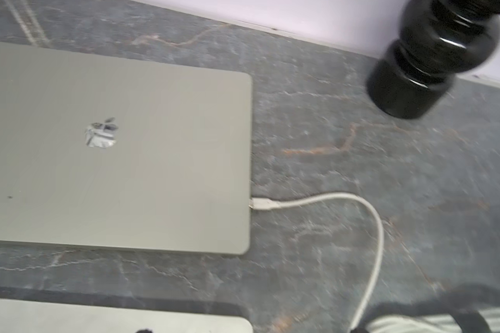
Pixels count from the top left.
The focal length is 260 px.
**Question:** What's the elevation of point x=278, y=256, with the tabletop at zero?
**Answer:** 0.000 m

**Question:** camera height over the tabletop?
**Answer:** 0.238 m

